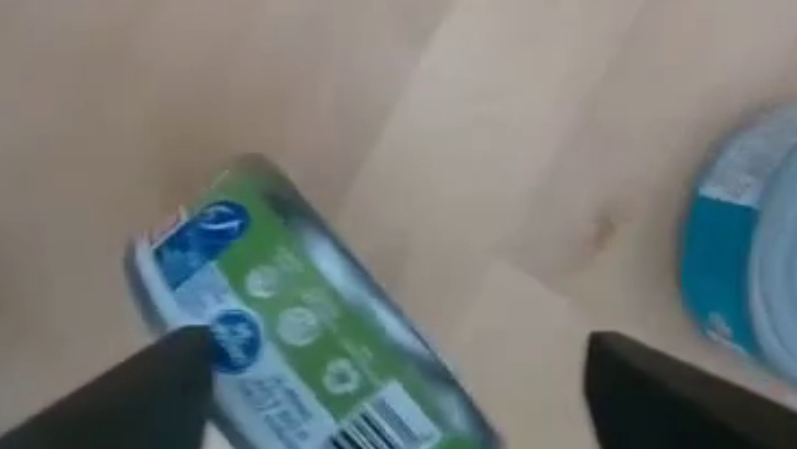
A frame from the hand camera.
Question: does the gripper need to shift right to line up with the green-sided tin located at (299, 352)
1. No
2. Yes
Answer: 1

